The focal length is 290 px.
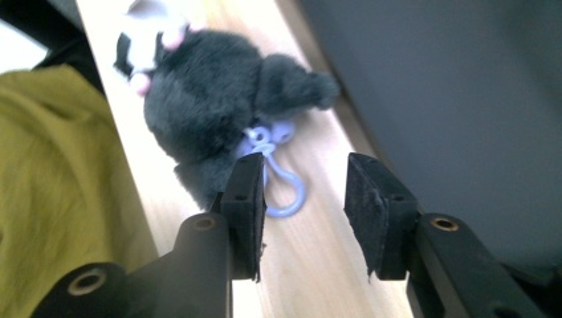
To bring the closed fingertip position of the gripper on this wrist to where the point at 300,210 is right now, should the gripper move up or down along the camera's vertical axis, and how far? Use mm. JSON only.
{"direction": "down", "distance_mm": 23}

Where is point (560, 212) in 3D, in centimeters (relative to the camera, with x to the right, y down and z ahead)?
(13.4, 2.6, 13.8)

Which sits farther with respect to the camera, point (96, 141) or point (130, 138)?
point (96, 141)

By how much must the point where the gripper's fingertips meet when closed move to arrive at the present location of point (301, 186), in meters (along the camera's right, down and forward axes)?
(0.003, 0.009, 0.052)

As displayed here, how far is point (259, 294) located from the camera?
0.168 metres

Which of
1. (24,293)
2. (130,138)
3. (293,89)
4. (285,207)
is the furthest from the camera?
(24,293)

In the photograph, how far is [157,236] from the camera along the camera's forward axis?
0.184 meters

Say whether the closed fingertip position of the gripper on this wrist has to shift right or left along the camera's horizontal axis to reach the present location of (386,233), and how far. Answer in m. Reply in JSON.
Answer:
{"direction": "right", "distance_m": 0.017}

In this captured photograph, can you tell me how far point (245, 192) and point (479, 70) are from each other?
145mm

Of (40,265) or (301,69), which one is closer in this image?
(301,69)

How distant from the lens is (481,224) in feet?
0.473

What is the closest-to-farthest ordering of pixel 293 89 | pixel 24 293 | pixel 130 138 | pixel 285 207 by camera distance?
pixel 293 89
pixel 285 207
pixel 130 138
pixel 24 293

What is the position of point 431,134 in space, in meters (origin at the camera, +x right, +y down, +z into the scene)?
(0.080, -0.013, 0.153)

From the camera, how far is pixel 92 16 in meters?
0.205

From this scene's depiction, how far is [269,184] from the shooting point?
6.71 inches

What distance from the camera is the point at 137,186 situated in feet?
0.620

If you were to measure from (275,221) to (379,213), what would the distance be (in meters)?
0.102

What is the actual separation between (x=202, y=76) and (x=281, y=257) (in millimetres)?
108

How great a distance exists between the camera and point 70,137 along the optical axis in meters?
0.236

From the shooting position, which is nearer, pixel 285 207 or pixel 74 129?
pixel 285 207

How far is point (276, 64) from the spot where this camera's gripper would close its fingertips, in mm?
59

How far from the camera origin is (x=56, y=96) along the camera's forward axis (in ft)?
0.914

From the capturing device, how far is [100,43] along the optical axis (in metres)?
0.202

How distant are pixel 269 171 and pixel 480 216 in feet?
0.370

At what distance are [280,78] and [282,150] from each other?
0.047m

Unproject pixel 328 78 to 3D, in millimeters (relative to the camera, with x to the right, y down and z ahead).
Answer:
(22, -36, 130)

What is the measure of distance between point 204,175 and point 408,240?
10.7 cm
